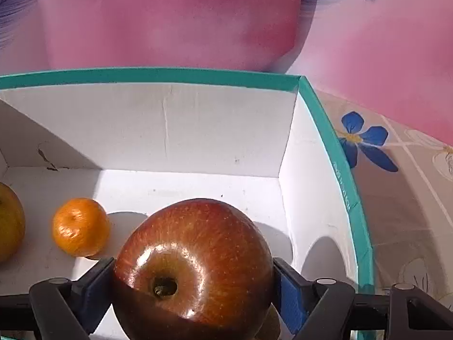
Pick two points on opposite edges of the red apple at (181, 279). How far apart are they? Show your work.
True size ≈ 5.5 cm
Edge pixels: (112, 279), (272, 279)
Size in the image = 272 - 112 = 160 px
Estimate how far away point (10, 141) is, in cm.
31.4
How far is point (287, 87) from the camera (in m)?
0.26
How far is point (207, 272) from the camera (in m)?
0.11
